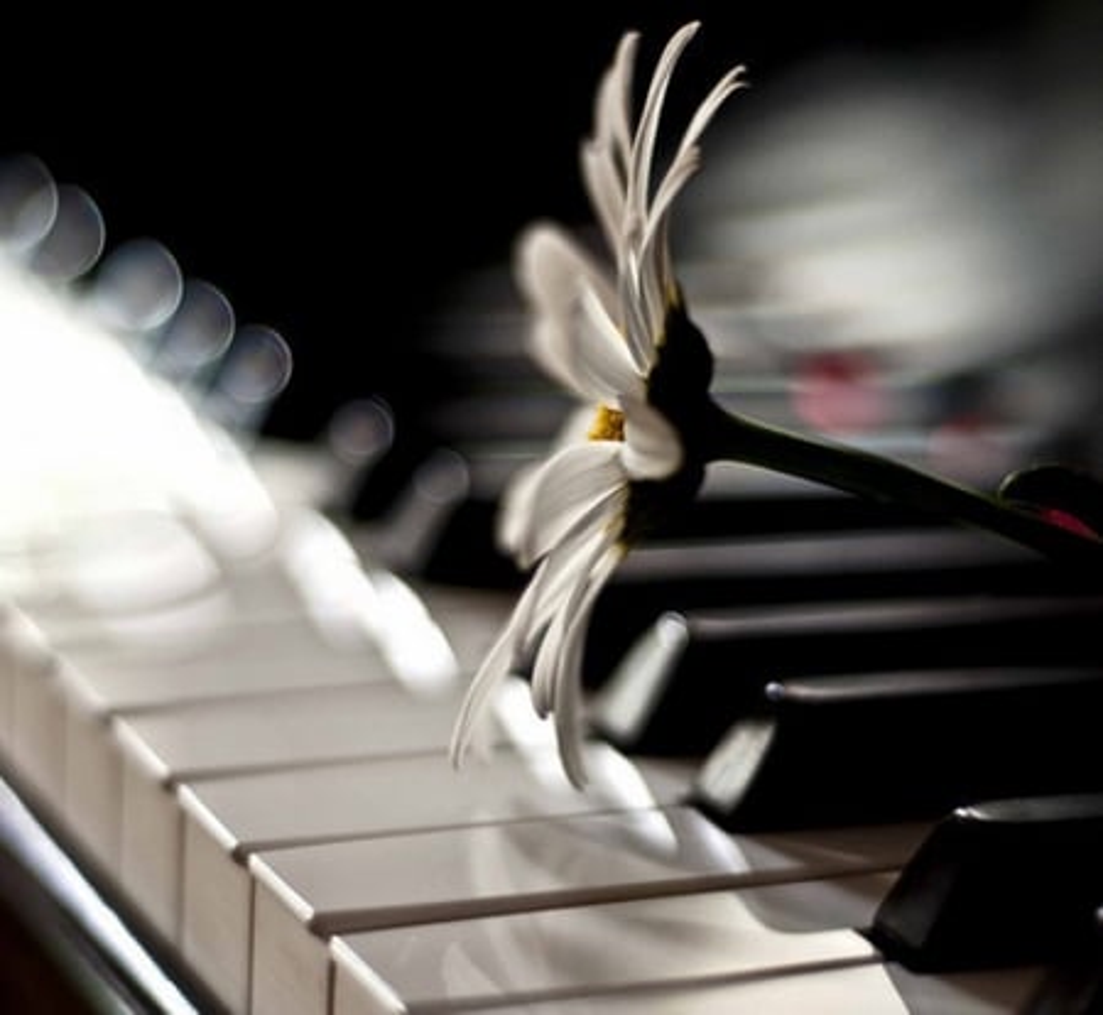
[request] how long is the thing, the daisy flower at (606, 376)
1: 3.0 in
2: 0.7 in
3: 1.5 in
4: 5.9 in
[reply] 1: 3.0 in
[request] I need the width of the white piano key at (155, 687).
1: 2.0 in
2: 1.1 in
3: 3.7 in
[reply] 2: 1.1 in
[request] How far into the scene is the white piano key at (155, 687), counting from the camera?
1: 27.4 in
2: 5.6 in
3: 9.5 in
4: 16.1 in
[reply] 4: 16.1 in
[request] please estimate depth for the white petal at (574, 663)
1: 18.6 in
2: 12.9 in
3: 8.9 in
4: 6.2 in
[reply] 2: 12.9 in
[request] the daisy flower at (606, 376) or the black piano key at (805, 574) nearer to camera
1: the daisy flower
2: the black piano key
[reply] 1: the daisy flower
